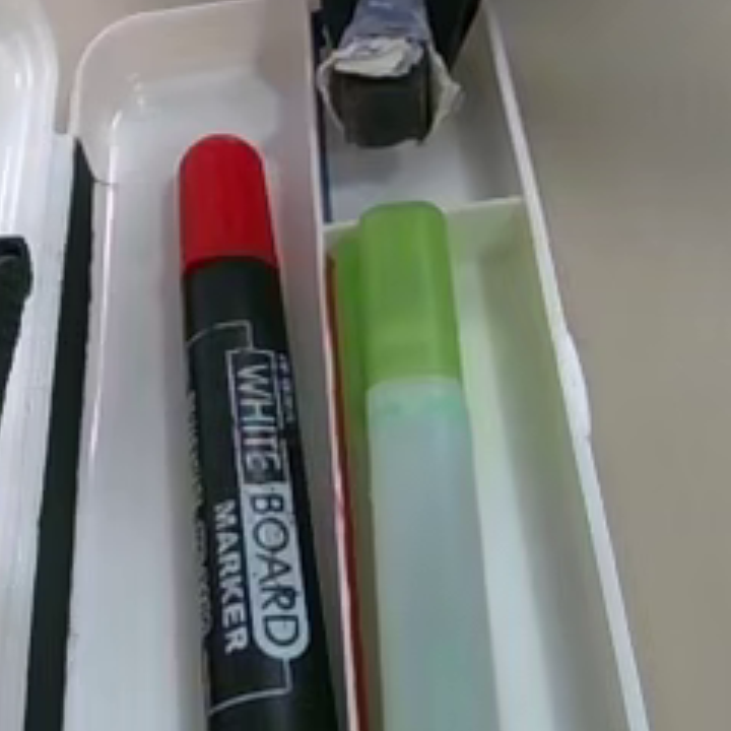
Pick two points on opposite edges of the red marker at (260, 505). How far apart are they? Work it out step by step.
True size ≈ 1.6 cm
Edge pixels: (197, 510), (306, 503)
Size in pixels = √((306 − 197)² + (510 − 503)²) = 109 px
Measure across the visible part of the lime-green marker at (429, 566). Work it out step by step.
True size ≈ 1.5 cm
Edge pixels: (373, 572), (482, 561)
Size in pixels = √((482 − 373)² + (572 − 561)²) = 110 px
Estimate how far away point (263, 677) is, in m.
0.159
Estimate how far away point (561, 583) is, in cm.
17.7
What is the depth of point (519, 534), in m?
0.183
